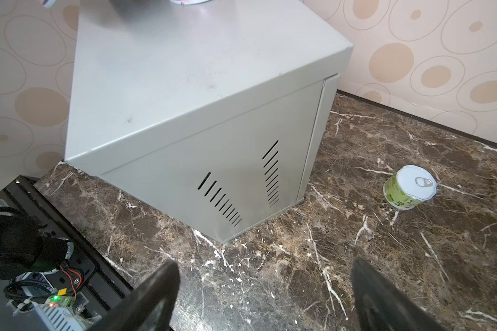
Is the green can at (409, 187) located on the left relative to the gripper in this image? no
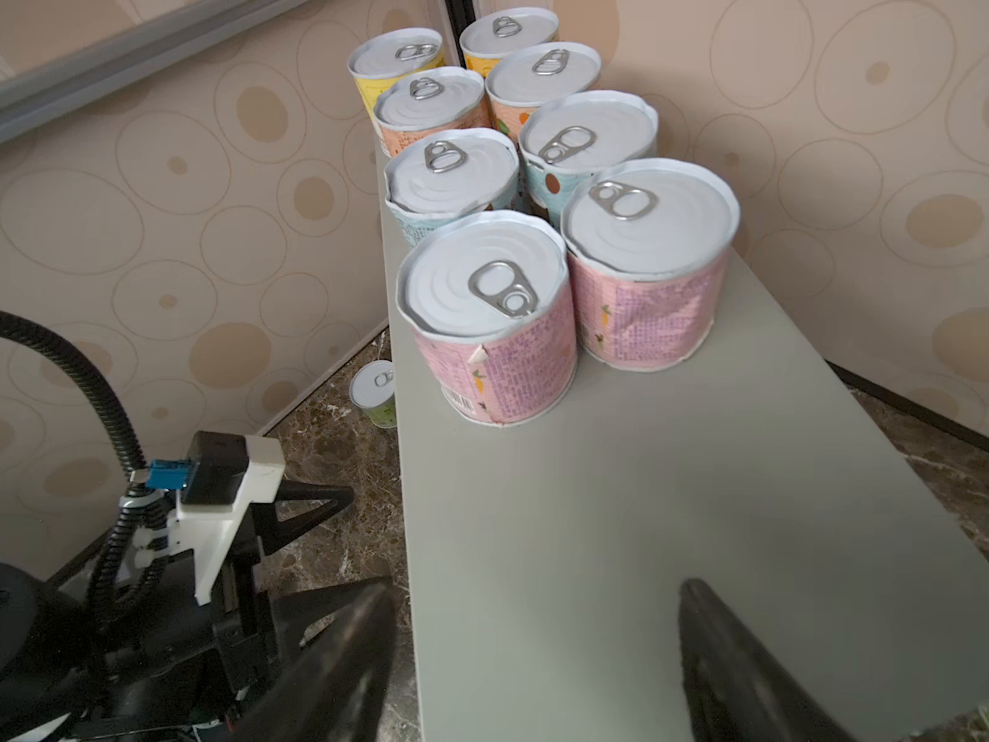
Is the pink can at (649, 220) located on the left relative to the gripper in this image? no
